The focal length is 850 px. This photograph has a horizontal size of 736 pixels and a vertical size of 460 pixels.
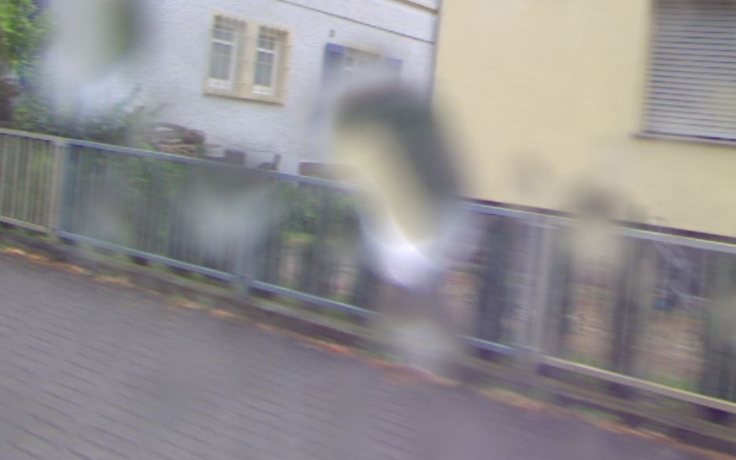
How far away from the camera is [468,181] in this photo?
9670 mm

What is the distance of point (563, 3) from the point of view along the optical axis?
8.85 m

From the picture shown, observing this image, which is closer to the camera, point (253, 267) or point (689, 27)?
point (253, 267)

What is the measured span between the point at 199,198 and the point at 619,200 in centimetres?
416

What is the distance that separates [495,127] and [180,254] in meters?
3.94

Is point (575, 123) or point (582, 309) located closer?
point (582, 309)

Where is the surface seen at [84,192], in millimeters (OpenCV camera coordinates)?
(-2508, -351, 8142)

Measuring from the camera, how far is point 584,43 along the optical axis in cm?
875

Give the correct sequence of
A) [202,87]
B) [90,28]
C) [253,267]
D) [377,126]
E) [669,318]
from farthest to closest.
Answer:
[377,126] > [202,87] > [90,28] > [669,318] > [253,267]

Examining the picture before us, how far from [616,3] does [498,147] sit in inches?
79.0

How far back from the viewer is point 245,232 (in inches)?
246

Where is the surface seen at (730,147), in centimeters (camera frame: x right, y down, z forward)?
(352, -76, 784)

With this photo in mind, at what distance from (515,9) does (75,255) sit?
5.06m

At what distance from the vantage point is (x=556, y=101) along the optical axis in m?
8.96

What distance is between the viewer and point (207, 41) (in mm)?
15305

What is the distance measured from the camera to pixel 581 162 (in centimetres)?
882

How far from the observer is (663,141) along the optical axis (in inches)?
325

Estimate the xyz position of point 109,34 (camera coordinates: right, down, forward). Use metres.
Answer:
(-4.00, -2.99, 13.91)

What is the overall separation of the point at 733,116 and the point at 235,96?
999cm

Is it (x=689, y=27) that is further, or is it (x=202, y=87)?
(x=202, y=87)

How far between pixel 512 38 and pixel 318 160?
9053 millimetres

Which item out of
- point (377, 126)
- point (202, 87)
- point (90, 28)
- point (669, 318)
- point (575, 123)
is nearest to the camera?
point (669, 318)

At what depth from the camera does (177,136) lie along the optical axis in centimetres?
1488
